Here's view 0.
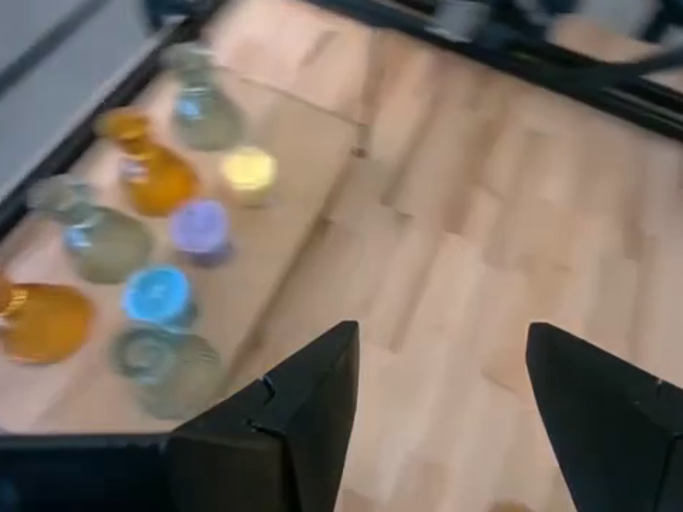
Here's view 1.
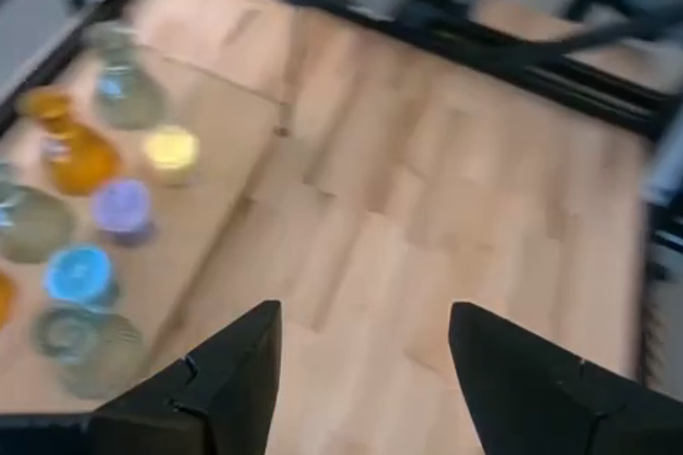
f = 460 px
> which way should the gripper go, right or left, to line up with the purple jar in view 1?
left
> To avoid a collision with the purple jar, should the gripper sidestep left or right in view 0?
right
